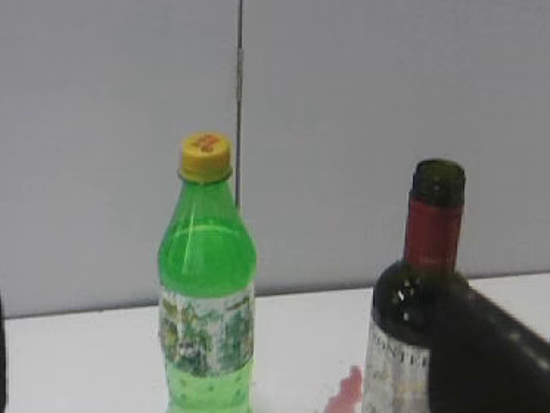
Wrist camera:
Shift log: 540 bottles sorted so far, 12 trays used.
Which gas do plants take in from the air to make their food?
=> Carbon dioxide
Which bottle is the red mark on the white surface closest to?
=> The red mark is next to the dark wine bottle.
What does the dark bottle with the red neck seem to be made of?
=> Glass
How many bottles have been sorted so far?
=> 540 bottles
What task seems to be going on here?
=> The gripper seems to be reaching for or handling the wine bottle.
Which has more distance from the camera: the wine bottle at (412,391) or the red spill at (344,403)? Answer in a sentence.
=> Given the red spill at (344,403) and the wine bottle at (412,391), the farther one from the lens is the red spill.
